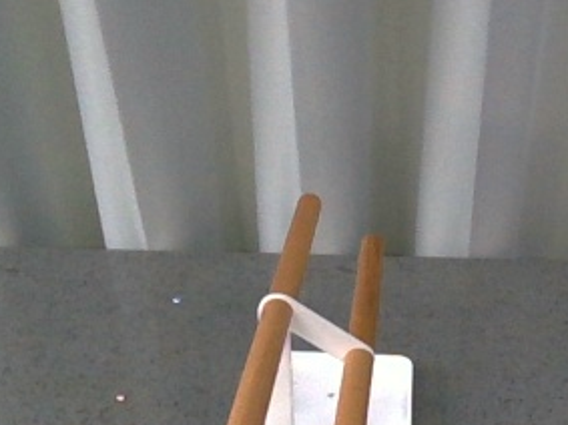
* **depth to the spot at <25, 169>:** 75 cm
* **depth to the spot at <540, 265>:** 70 cm
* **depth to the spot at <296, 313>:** 40 cm
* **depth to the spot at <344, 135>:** 67 cm
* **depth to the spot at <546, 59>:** 63 cm
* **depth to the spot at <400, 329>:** 61 cm
